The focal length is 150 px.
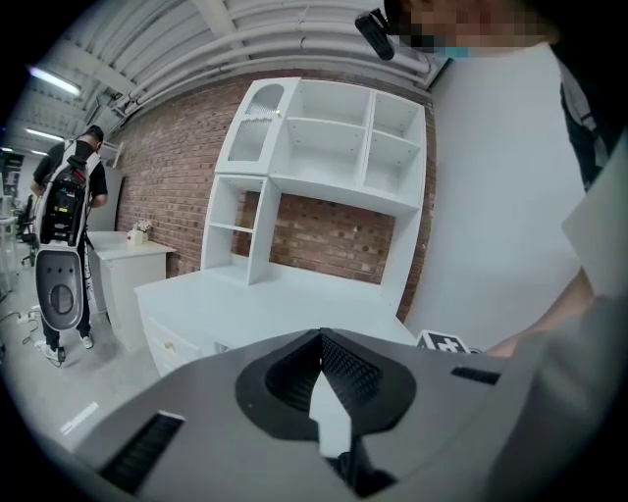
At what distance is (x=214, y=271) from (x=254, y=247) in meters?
0.279

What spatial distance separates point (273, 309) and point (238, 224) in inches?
26.36

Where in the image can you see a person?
[97, 176]

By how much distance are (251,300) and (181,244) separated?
98.8cm

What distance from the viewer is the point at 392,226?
868mm

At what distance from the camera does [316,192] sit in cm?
71.1

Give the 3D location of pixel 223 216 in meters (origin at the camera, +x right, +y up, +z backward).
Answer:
(-0.493, 0.191, -0.712)

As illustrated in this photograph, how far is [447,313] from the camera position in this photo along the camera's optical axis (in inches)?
23.01

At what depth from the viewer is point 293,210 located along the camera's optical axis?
0.890m

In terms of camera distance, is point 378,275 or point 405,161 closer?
point 405,161

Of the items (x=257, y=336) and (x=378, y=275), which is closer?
(x=257, y=336)

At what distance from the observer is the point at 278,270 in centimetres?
83.2

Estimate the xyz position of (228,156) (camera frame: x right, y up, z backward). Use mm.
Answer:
(-414, 456, -576)

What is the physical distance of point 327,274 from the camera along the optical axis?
35.91 inches

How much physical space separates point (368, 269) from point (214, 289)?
0.834 meters

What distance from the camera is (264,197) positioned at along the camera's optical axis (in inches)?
23.66

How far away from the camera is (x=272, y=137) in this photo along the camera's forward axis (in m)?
0.552

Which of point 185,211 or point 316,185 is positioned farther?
point 185,211
